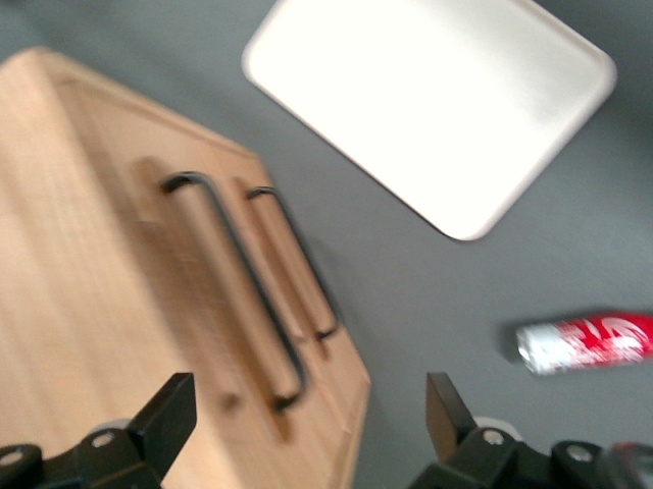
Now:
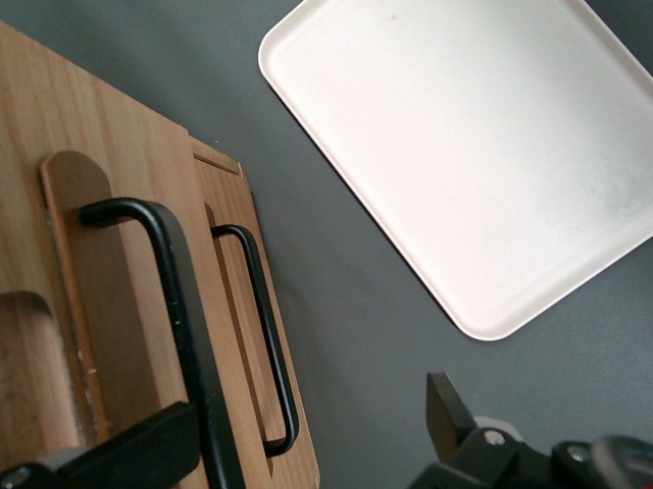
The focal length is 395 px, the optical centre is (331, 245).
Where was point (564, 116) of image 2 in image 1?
[489, 52]
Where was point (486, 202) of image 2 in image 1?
[445, 134]
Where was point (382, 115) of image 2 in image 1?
[349, 87]
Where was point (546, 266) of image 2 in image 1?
[502, 171]
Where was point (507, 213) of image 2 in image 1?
[463, 138]
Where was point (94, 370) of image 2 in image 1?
moved
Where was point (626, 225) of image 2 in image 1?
[556, 124]
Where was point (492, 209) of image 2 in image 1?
[451, 138]
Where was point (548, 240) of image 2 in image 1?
[499, 151]
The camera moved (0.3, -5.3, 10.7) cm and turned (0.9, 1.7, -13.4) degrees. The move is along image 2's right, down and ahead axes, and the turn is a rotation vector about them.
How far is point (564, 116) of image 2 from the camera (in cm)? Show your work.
In image 1: (489, 52)
Lens distortion: small
Without the rotation = (489, 52) rotated by (-0.9, -1.7, 13.4) degrees = (513, 102)
Shift in x = 513 - 564 = -51 px
Pixels from centre = 513 - 331 = 182 px
Depth = (focal length · move right - pixels from centre · move ahead) / shift = (395 · 0.3 - 182 · 10.7) / (-51) = (118.5 - 1947.4) / (-51) = -1828.9 / (-51) = 35.9 cm
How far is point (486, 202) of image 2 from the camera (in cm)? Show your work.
In image 1: (445, 134)
Lens distortion: small
Without the rotation = (445, 134) rotated by (-0.9, -1.7, 13.4) degrees = (454, 169)
Shift in y = 169 - 202 = -33 px
Pixels from centre = 169 - 245 = -76 px
Depth = (focal length · move down - pixels from centre · move ahead) / shift = (395 · (-5.3) - (-76) · 10.7) / (-33) = (-2093.5 - (-813.2)) / (-33) = -1280.3 / (-33) = 38.8 cm
